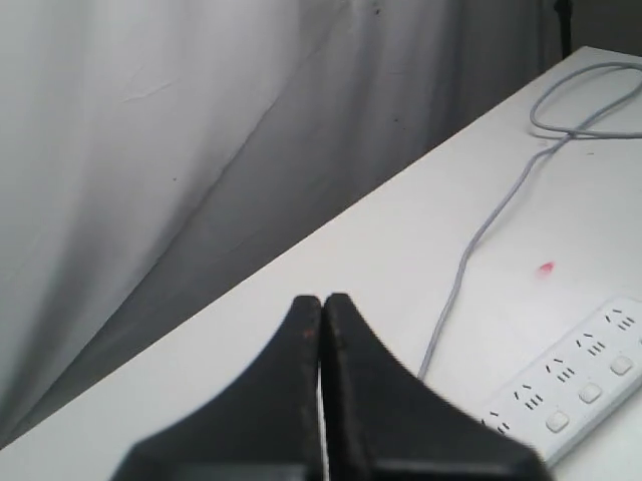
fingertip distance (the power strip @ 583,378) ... 44.0 cm
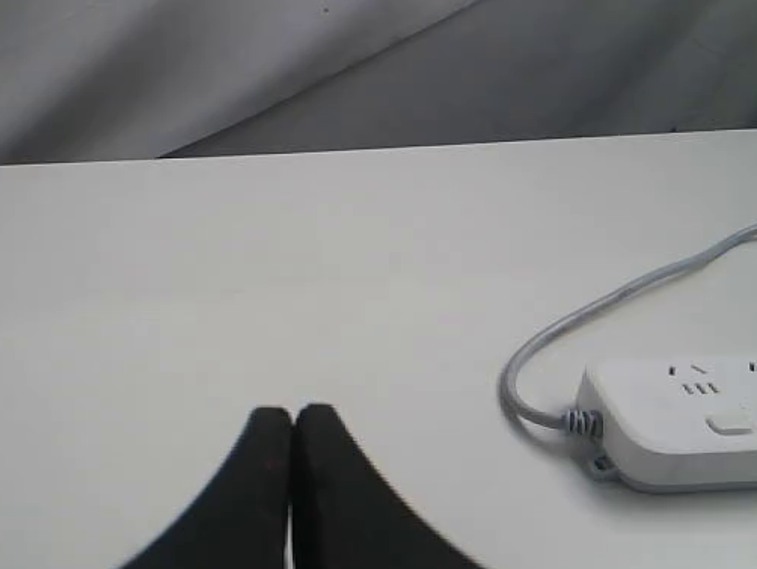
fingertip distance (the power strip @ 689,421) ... 29.1 cm
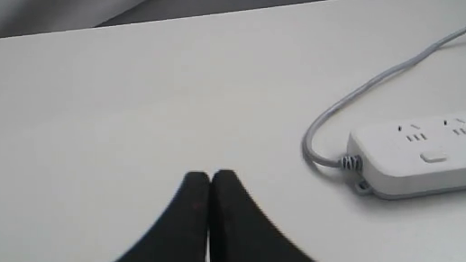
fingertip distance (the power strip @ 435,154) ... 29.3 cm
